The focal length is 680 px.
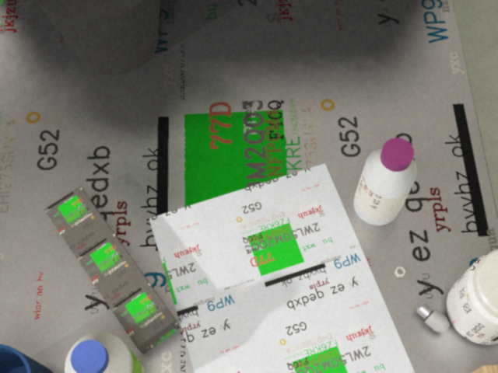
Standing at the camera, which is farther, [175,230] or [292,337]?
[175,230]

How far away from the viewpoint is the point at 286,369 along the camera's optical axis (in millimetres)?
682

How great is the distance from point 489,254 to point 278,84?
33.0 centimetres

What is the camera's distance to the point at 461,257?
2.390 feet

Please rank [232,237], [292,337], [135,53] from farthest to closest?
[135,53]
[232,237]
[292,337]

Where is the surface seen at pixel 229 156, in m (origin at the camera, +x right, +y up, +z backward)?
(-0.023, 0.035, -0.783)

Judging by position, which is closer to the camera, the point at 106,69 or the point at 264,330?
the point at 264,330

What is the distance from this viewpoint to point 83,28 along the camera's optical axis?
718 mm

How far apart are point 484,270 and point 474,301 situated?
0.03 meters

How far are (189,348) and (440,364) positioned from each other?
0.838 feet

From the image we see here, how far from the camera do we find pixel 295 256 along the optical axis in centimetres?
73.1

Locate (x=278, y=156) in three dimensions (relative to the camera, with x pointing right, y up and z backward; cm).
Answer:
(3.4, 3.5, -78.2)

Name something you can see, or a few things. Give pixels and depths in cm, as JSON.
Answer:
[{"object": "plug", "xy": [433, 318], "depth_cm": 68.4}, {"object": "bottle", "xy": [385, 182], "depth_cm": 65.8}]

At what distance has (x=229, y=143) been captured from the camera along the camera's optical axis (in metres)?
0.79

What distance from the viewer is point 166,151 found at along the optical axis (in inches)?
30.95

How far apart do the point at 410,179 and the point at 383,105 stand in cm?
17.2

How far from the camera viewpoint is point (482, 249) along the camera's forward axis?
73.2cm

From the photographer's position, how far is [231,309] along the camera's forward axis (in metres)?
0.71
